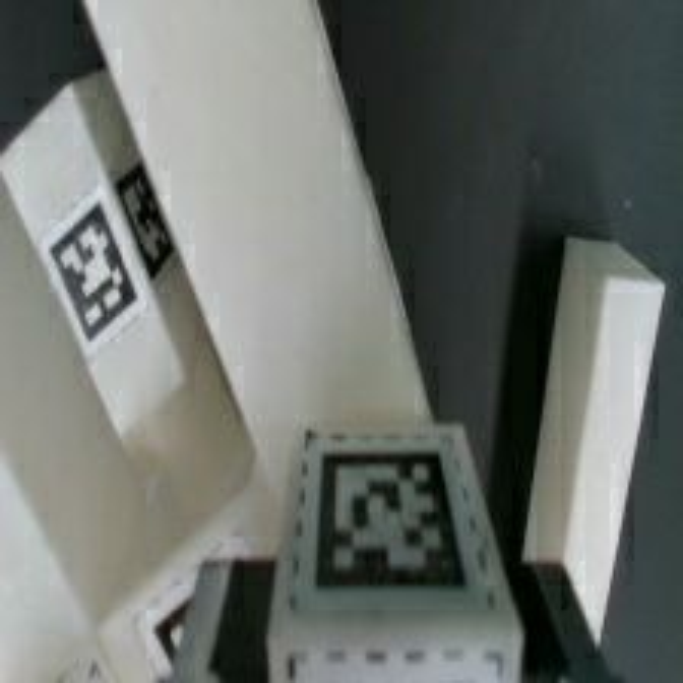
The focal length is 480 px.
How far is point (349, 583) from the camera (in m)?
0.060
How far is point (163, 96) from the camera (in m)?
0.077
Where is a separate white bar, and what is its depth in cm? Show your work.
Position in the image: (608, 303)
Edges: (540, 432), (636, 445)
Size in the image = √((636 − 540)² + (445 − 432)²) = 97 px
Physical size ≈ 3.6 cm
Depth = focal length × physical size / size in the image = 480 × 3.6 / 97 = 17.8 cm
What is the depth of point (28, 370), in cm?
9.5
